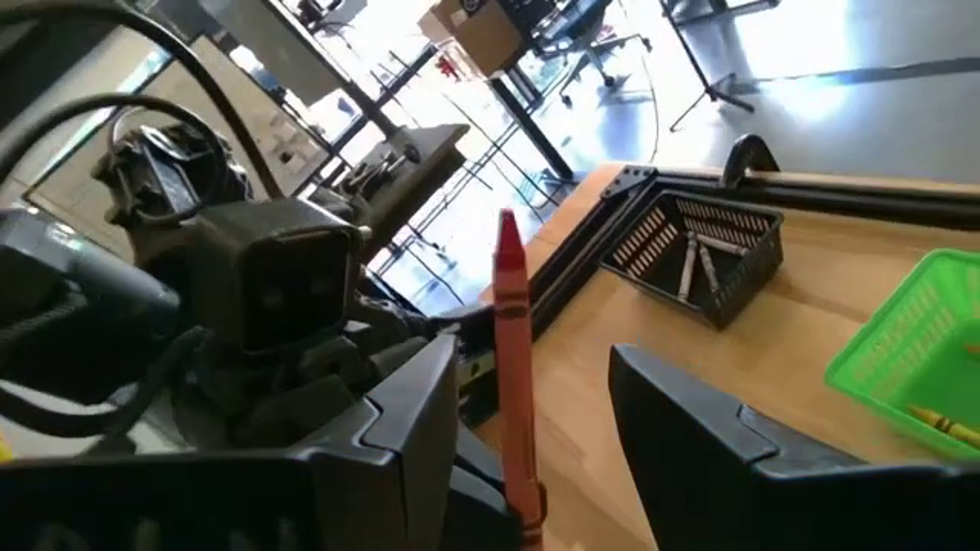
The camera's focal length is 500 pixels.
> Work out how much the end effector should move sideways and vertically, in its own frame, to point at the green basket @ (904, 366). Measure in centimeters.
Right 24.7 cm / down 10.8 cm.
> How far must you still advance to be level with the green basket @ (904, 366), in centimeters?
~17.8 cm.
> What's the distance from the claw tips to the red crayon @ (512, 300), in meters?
~0.016 m.
